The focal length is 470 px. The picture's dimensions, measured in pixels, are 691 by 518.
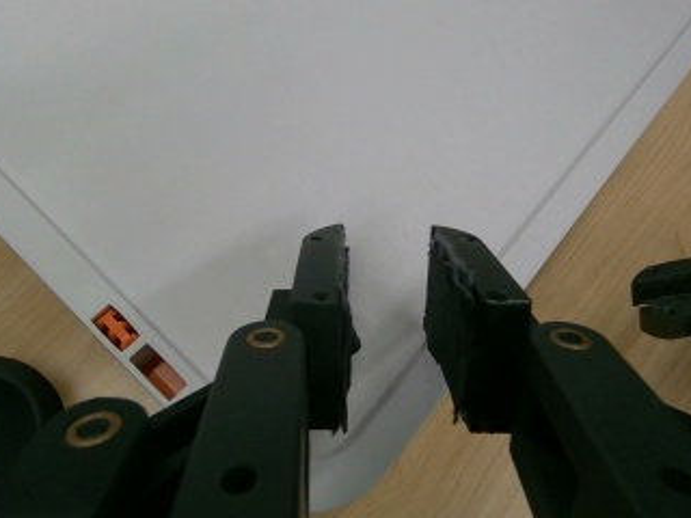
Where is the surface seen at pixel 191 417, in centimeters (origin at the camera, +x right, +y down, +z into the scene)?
(-2.3, 2.3, 6.8)

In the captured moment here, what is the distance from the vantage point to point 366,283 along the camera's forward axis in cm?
11.4

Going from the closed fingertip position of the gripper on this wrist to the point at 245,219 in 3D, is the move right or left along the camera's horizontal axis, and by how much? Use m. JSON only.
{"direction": "left", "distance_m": 0.033}

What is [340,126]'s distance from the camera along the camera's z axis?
0.424 feet

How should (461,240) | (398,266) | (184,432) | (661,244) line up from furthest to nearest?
(661,244), (398,266), (461,240), (184,432)

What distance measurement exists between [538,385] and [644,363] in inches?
11.68

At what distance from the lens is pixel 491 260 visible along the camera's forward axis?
0.082m

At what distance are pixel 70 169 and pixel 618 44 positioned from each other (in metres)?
0.174

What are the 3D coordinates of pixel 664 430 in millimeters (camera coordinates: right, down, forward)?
(36, 19, 53)

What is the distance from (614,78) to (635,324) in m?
0.221

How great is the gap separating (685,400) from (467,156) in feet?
0.907

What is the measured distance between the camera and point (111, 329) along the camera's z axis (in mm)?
98

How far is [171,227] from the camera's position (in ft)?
0.364

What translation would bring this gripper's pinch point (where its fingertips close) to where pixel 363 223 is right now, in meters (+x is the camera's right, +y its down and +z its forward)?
(-0.004, -0.011, 0.008)

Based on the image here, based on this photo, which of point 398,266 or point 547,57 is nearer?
point 398,266

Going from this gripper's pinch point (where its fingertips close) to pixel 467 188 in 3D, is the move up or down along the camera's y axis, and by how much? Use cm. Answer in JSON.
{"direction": "up", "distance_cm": 2.1}

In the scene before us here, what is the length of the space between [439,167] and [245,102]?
2.20 inches

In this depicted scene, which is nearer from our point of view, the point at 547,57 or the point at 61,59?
the point at 61,59

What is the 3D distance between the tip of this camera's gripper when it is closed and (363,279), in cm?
0.6

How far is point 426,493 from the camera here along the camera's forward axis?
0.838 ft

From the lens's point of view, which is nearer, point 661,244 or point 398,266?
point 398,266

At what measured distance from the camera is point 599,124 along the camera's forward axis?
14.4 cm

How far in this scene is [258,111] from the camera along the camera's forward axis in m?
0.127

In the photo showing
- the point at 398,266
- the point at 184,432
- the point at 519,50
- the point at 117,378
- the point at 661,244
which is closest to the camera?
the point at 184,432

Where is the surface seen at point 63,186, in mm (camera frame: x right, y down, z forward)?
(-67, -17, 110)

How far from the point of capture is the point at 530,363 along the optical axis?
0.226ft

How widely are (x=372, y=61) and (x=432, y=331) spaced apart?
0.085 m
